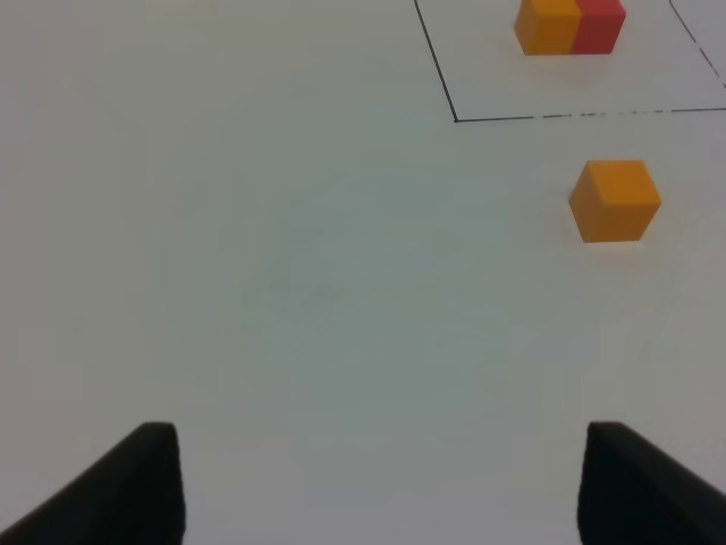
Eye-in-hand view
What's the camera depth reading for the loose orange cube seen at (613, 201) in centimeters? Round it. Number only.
46
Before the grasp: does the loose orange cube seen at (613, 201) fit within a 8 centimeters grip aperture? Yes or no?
yes
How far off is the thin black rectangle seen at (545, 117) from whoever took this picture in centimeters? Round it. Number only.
56
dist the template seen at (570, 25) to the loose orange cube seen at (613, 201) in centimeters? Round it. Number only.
21
